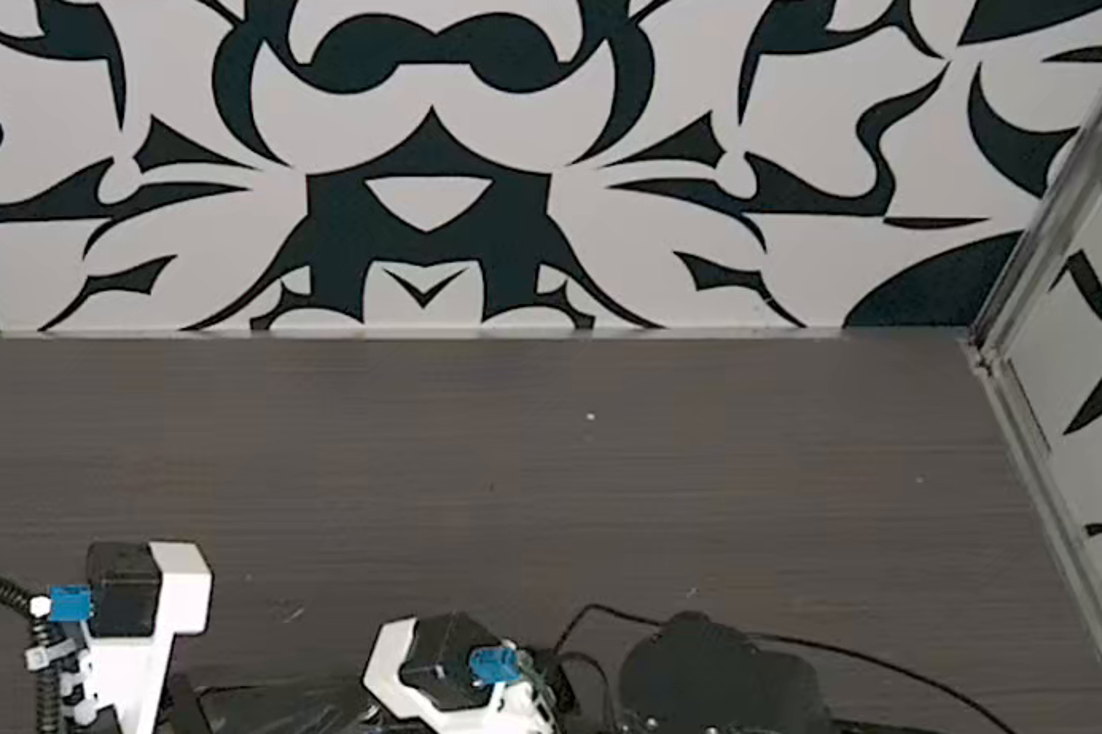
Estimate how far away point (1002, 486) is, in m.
1.152
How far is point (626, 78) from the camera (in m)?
1.061
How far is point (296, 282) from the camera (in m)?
1.223
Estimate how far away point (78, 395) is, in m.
1.230
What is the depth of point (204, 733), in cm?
50.8
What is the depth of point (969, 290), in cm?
124.5
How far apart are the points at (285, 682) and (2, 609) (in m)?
0.131
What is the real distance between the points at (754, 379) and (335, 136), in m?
0.499
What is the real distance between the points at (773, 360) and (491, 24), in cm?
47.5
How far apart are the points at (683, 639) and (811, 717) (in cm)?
5.3
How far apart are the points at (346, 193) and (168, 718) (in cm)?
72.8
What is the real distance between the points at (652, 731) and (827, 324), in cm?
95.5
